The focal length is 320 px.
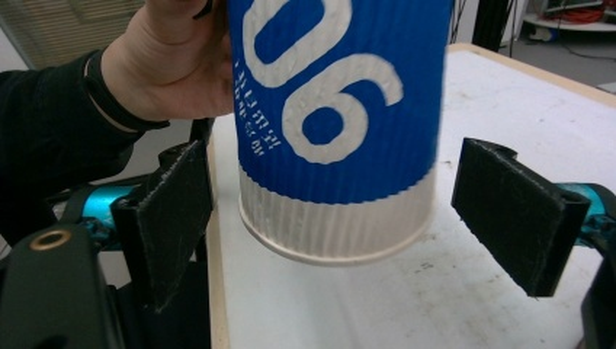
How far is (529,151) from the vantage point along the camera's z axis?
13.93 inches

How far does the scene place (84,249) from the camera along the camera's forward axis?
61mm

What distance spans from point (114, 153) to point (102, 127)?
36 millimetres

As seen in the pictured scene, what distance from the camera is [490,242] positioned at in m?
0.09

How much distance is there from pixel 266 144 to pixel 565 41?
3303mm

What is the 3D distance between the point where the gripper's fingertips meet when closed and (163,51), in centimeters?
12.8

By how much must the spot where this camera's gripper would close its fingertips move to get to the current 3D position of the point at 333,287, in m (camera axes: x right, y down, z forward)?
(0.012, 0.083, 0.138)

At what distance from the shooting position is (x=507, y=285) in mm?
233

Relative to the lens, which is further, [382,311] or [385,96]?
[382,311]

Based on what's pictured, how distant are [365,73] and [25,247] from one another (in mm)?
83

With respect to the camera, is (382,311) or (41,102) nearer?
(382,311)

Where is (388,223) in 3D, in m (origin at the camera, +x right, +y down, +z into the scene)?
(0.025, 0.015, 0.097)

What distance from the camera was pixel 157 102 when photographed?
210 millimetres

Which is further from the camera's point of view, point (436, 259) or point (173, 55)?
point (436, 259)

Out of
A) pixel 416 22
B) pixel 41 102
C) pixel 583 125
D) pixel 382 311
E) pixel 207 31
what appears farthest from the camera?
pixel 583 125

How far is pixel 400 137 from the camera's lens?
0.09 meters

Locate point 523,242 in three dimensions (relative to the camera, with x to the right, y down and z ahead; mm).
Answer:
(54, 17, 79)

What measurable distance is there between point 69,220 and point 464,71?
60.8 centimetres

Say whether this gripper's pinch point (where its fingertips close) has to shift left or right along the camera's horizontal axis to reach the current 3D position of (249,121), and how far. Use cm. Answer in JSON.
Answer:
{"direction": "left", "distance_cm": 2.6}

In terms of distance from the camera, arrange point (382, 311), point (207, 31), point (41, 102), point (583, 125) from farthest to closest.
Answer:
point (583, 125)
point (41, 102)
point (382, 311)
point (207, 31)

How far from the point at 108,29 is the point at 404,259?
2366 millimetres

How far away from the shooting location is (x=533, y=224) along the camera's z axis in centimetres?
7.5

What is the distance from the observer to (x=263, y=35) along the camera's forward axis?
83 mm

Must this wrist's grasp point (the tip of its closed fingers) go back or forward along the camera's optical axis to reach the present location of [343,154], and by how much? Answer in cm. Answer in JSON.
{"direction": "back", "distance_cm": 2.4}

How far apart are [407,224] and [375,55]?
0.173 ft

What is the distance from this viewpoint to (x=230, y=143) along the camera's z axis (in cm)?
44.9

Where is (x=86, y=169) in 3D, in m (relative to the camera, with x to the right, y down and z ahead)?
(-0.207, -0.004, 0.293)
